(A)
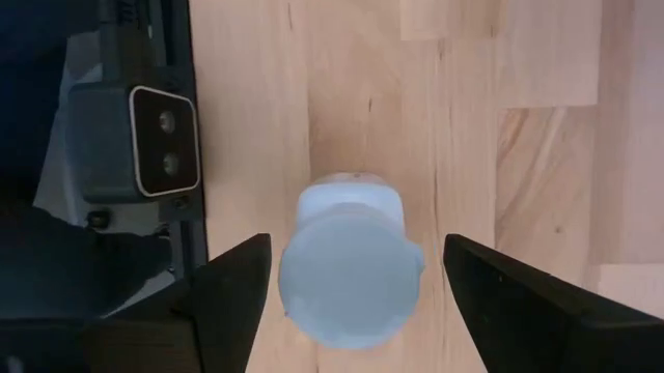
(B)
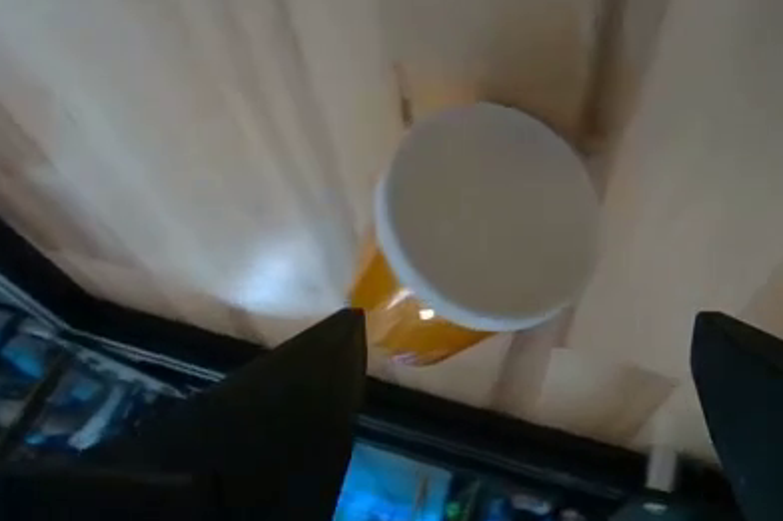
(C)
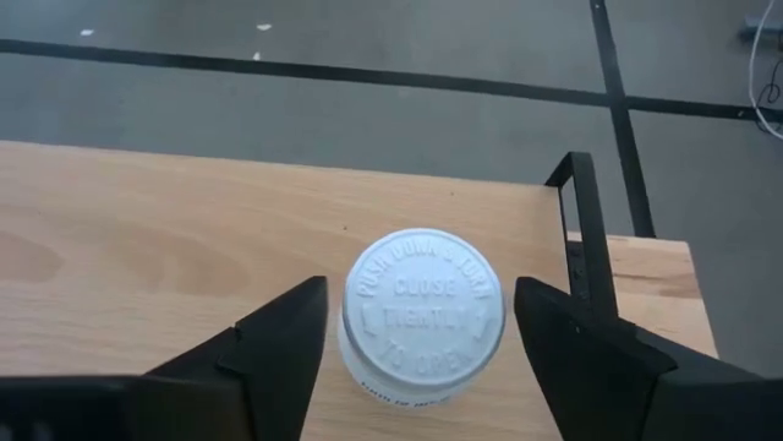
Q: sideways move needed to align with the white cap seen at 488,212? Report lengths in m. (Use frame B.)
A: left by 0.01 metres
